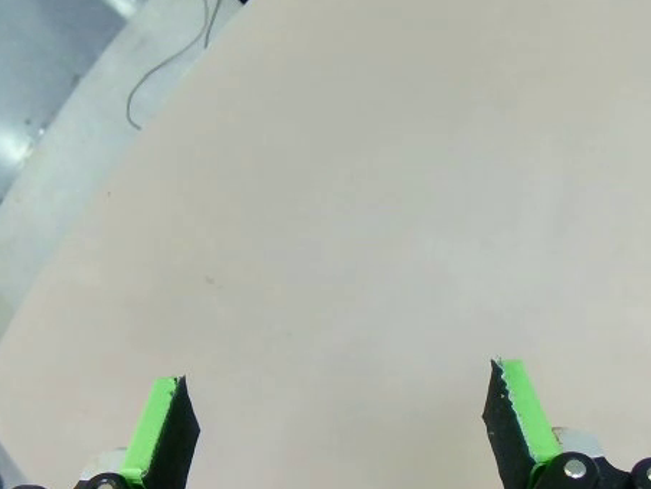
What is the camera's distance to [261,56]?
1.683 feet

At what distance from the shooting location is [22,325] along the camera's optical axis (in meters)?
0.527

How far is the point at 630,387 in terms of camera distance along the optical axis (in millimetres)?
371

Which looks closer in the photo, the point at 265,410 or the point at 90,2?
the point at 265,410

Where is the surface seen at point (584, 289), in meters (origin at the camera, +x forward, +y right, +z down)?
(0.397, 0.215, 0.037)

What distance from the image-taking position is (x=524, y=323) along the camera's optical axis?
1.326 feet

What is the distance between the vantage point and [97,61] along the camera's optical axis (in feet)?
6.065

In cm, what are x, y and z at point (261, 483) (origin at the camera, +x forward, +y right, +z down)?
(43.0, -5.8, 21.3)

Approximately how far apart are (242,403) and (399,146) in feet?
0.884

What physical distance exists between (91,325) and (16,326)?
0.393 feet

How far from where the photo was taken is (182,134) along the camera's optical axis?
1.696 ft

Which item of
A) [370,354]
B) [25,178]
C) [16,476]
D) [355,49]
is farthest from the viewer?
[25,178]

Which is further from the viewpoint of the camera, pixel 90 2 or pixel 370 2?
pixel 90 2

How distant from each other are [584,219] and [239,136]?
0.329 m

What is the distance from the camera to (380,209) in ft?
1.484

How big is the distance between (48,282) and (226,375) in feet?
0.798

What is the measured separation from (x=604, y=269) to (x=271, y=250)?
29.3 cm

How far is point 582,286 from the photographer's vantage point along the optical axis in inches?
15.67

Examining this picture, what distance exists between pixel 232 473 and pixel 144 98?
5.113 feet

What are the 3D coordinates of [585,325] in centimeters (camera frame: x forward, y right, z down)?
(39.1, 21.5, 6.7)

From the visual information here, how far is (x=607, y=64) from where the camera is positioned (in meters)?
0.426

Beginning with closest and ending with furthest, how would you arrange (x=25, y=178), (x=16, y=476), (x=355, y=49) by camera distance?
(x=355, y=49)
(x=16, y=476)
(x=25, y=178)

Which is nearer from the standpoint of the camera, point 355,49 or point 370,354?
point 370,354
